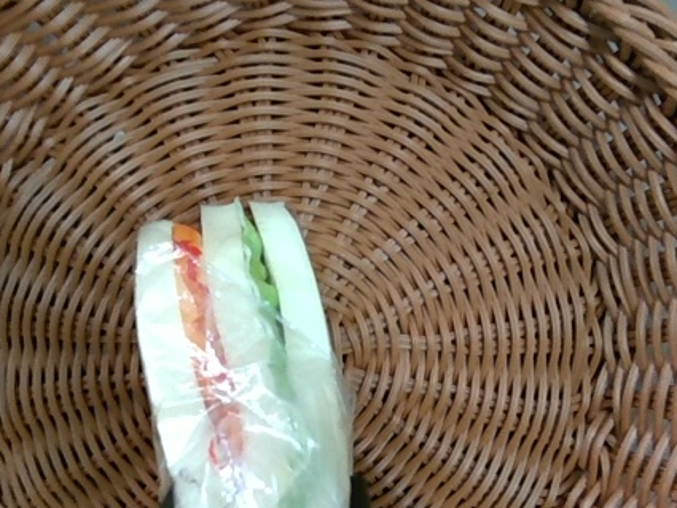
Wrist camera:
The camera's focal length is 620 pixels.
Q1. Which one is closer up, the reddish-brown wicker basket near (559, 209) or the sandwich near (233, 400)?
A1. The sandwich.

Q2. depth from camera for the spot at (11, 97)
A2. 18.7 centimeters.

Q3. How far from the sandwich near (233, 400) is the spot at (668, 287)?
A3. 13.6 centimeters.

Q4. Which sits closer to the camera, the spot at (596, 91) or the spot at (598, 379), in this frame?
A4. The spot at (596, 91).

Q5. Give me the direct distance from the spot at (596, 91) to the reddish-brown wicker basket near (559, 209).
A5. 4.1 centimeters.

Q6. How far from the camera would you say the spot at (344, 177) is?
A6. 21.3 centimeters.

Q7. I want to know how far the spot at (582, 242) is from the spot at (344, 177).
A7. 8.2 centimeters.

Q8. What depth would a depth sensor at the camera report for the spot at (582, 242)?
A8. 20.9 centimeters.

